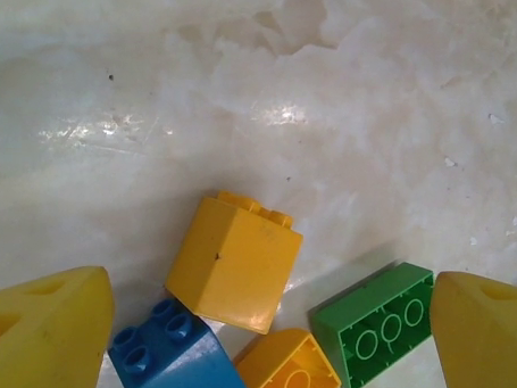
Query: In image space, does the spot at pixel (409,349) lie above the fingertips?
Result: Nope
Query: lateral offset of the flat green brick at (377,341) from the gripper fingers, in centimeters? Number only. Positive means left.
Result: -5.0
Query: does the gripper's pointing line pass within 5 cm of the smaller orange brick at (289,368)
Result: Nope
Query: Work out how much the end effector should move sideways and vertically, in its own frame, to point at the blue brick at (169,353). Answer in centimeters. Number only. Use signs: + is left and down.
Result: (3.4, 5.9)
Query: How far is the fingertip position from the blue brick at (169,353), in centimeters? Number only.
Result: 7.4
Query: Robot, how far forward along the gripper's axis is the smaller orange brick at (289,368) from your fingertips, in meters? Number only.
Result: 0.052
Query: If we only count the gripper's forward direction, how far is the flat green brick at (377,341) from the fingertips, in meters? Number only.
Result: 0.076
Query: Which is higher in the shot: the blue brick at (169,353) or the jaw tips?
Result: The jaw tips
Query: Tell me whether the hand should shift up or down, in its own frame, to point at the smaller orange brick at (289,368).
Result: down
